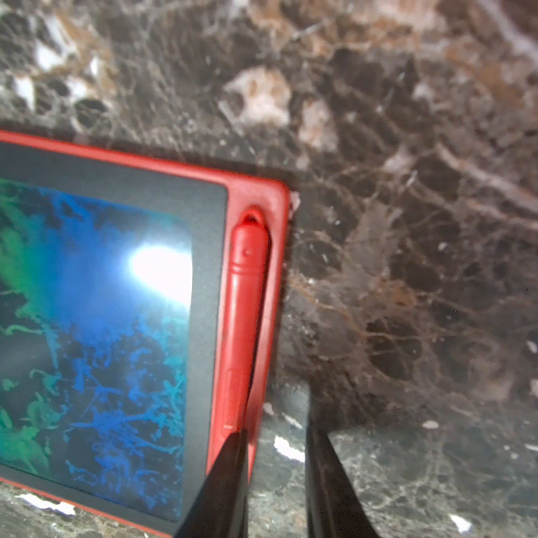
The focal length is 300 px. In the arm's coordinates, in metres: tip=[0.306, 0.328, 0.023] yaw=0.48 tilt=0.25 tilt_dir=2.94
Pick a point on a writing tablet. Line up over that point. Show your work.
Writing tablet: pixel (62, 279)
Spot straight below the gripper: (278, 429)
Error right in the picture ~ -0.069 m
Error up in the picture ~ 0.047 m
Picture right, in the arm's axes = (cos(yaw), sin(yaw)) = (cos(0.48), sin(0.48)) = (0.887, 0.462)
Picture up, in the arm's axes = (-sin(yaw), cos(yaw)) = (-0.462, 0.887)
Move = error right * picture right + error up * picture up = -0.069 * (0.887, 0.462) + 0.047 * (-0.462, 0.887) = (-0.083, 0.010) m
Target = tip + move = (0.306, 0.328) + (-0.083, 0.010) = (0.223, 0.338) m
Length of the move = sqrt((-0.083)**2 + 0.010**2) = 0.084 m
Lined up to begin with (within 0.02 m)? 0.084 >= 0.02, so no
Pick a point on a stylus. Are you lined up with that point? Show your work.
Stylus: pixel (250, 238)
Spot straight below the gripper: (278, 429)
Error right in the picture ~ -0.006 m
Error up in the picture ~ 0.063 m
Picture right, in the arm's axes = (cos(yaw), sin(yaw)) = (cos(0.48), sin(0.48)) = (0.887, 0.462)
Picture up, in the arm's axes = (-sin(yaw), cos(yaw)) = (-0.462, 0.887)
Move = error right * picture right + error up * picture up = -0.006 * (0.887, 0.462) + 0.063 * (-0.462, 0.887) = (-0.034, 0.053) m
Target = tip + move = (0.306, 0.328) + (-0.034, 0.053) = (0.272, 0.381) m
Length of the move = sqrt((-0.034)**2 + 0.053**2) = 0.063 m
Lined up (within 0.02 m)? 0.063 >= 0.02, so no
